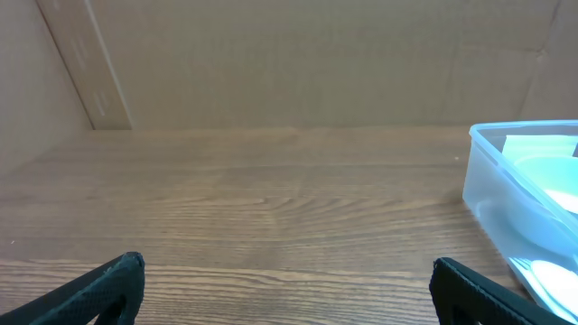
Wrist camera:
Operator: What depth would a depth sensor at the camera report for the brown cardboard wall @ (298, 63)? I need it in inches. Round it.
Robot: 22
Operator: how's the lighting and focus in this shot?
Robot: the lighting is soft and fairly even, and the picture is a little soft but clear enough to make things out.
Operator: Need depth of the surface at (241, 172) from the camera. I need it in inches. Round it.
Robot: 19
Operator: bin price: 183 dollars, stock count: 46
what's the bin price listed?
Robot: 183 dollars
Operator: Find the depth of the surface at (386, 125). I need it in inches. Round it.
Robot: 24
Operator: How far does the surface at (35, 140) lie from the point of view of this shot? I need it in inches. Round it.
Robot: 22
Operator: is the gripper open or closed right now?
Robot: it's open, with its two dark fingers spread wide apart.
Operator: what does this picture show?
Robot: a brown wood-grain surface with cardboard-like walls behind it, a translucent bluish-white bin with pale items in it on the right, and two dark gripper fingers at the bottom.
